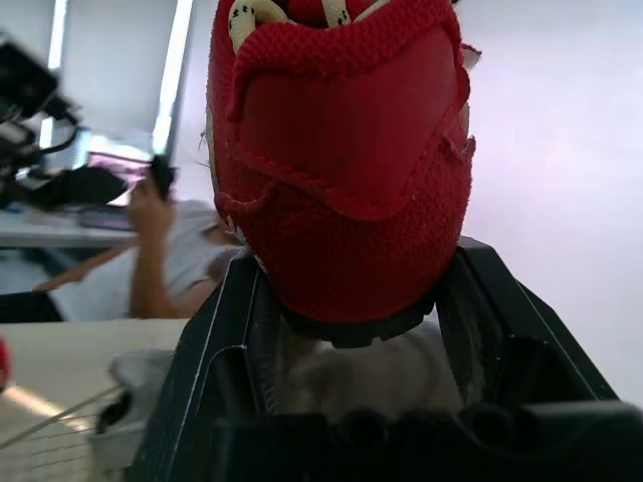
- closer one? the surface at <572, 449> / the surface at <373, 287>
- Looks like the surface at <572, 449>.
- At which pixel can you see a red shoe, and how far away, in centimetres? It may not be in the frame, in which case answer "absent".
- <342, 151>, 6.0 cm
